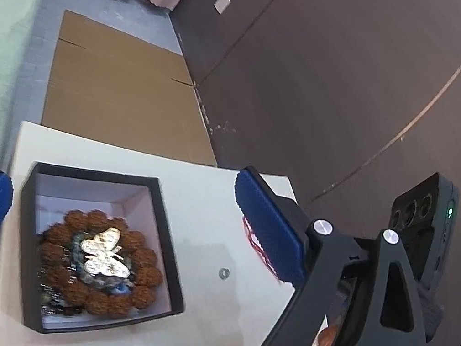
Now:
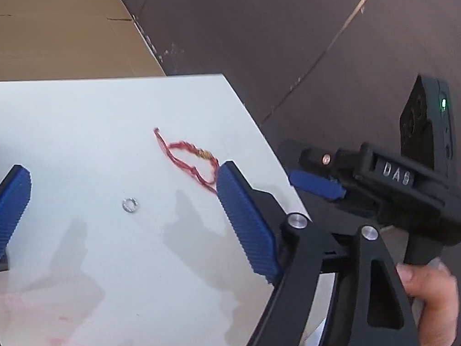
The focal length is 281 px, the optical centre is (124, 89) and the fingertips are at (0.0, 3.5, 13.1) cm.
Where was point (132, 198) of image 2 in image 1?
[224, 268]
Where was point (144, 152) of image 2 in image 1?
[231, 234]
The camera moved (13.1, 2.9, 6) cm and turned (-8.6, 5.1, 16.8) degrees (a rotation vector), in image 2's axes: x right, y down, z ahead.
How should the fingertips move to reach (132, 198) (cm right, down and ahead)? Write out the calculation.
Same point in image 1: (224, 268)
Lens distortion: too large to triangulate
Estimated depth ~ 23.5 cm
Right of the camera ~ 0.7 cm
Down from the camera ~ 9.6 cm
Offset = (right, down, depth) - fingertips = (0.7, 9.6, 23.5) - (0.0, 3.5, 13.1) = (0.7, 6.1, 10.4) cm
Is that point where the fingertips would close? no
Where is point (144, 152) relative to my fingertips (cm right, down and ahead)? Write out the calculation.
Same point in image 1: (231, 234)
Lens distortion: too large to triangulate
Estimated depth ~ 27.3 cm
Right of the camera ~ 2.0 cm
Down from the camera ~ 6.3 cm
Offset = (right, down, depth) - fingertips = (2.0, 6.3, 27.3) - (0.0, 3.5, 13.1) = (2.0, 2.8, 14.2) cm
Is that point where the fingertips would close? no
